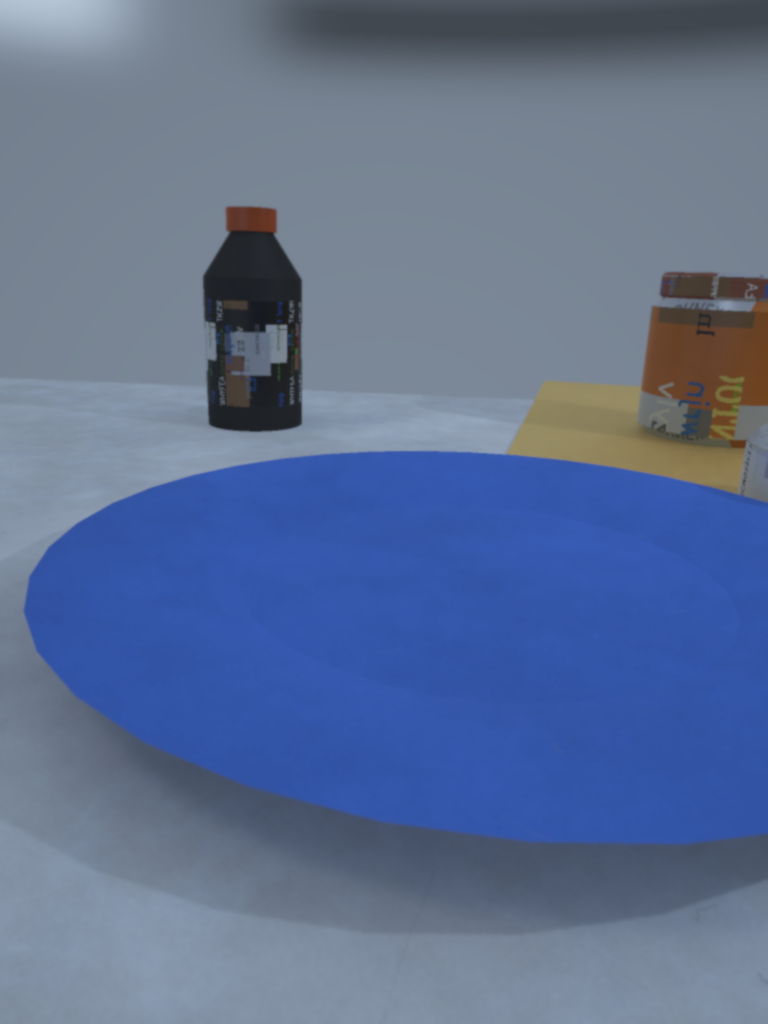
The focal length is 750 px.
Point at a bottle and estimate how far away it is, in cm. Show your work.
Position in the image: (253, 328)
Endpoints: (252, 207), (252, 431)
Size in the image = 431 − 207 = 224 px
Actual size ≈ 12.8 cm
Distance = focal length × actual size ÷ size in the image = 750 × 12.8 ÷ 224 = 42.9 cm
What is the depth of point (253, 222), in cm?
43.3
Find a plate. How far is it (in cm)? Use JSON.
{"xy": [435, 640], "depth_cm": 18.9}
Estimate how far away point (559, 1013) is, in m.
0.099
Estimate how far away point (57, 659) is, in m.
0.154
